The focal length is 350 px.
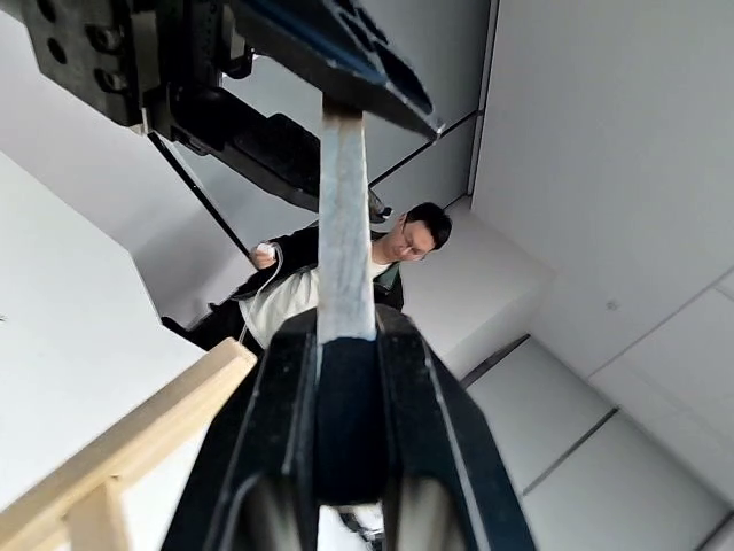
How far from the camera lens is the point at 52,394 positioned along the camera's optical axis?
0.36 m

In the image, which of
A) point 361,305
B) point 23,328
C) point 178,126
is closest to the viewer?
point 361,305

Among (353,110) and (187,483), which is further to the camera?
(353,110)

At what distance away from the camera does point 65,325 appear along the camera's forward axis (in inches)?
17.79

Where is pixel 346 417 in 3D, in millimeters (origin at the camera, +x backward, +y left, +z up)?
(-67, 3, -24)

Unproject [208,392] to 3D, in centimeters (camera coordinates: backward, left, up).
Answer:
(-19.8, 8.7, -5.5)

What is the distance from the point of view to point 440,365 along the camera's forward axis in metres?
0.07

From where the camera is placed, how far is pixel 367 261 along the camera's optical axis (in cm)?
8.8

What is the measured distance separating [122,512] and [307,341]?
179 millimetres

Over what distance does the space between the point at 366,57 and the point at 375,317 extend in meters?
0.06

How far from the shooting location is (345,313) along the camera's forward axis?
0.08 m

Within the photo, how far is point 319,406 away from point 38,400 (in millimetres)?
418

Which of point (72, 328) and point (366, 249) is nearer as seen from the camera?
point (366, 249)

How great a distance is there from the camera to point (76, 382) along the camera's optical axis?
0.40 metres

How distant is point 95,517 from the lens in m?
0.17

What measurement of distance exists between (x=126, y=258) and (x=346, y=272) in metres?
0.87

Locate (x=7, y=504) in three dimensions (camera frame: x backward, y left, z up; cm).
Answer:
(-24.8, 26.2, -15.5)

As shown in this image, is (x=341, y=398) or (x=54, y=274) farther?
(x=54, y=274)

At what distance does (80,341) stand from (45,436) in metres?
0.17

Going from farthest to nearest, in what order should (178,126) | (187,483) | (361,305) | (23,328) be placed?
(23,328)
(178,126)
(361,305)
(187,483)

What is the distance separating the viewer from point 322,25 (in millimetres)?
85

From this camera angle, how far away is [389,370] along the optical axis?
2.49 inches

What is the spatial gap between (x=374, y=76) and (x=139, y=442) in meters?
0.20
